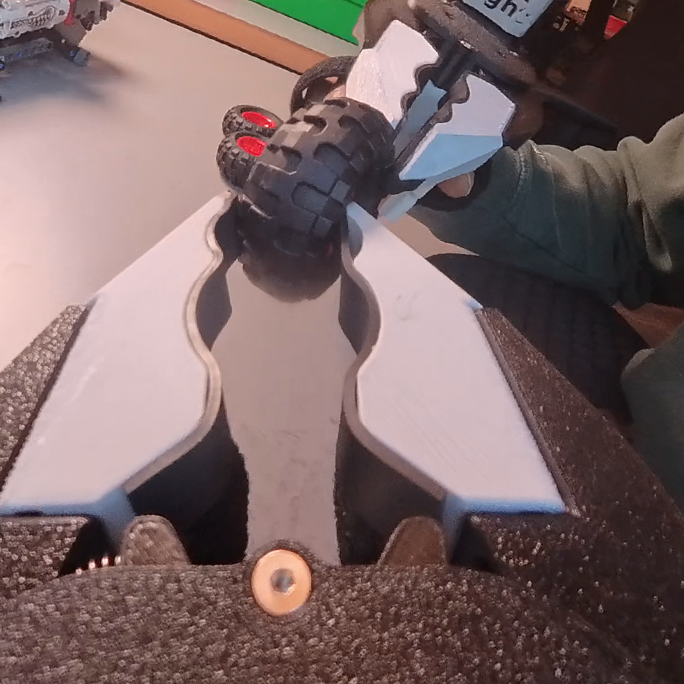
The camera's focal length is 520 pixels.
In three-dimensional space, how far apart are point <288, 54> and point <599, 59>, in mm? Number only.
1015

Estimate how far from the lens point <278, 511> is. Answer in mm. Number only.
218

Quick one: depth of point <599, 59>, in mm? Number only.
1238

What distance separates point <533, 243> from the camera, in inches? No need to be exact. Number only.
15

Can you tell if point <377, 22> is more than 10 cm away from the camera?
Yes

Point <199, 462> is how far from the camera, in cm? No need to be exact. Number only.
7

